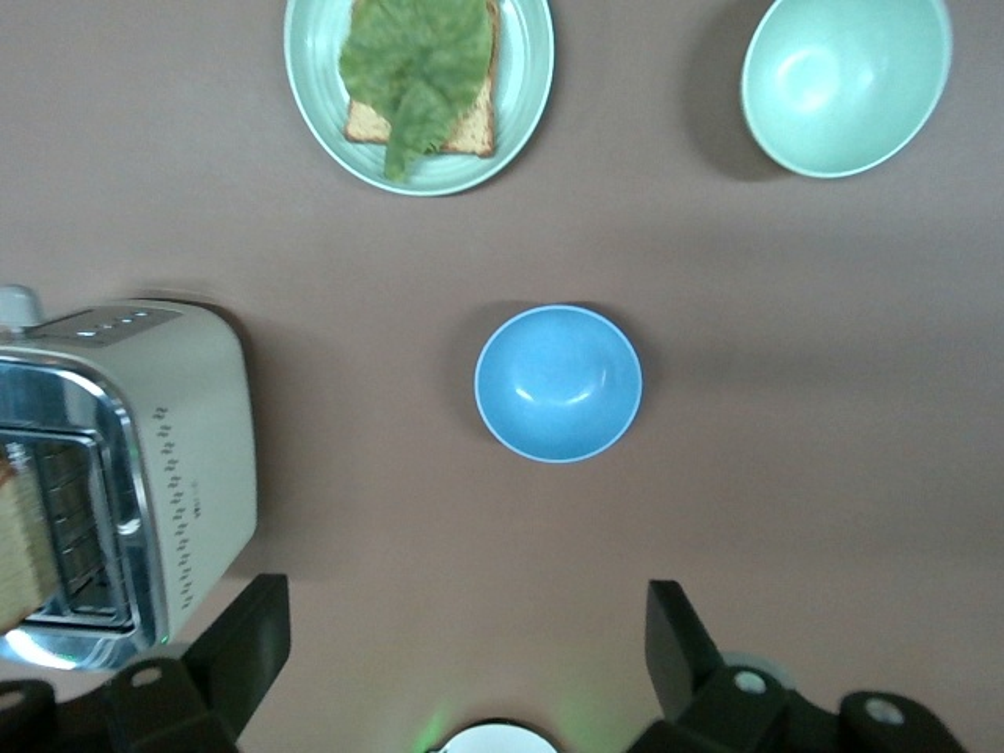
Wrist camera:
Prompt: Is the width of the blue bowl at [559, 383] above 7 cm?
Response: Yes.

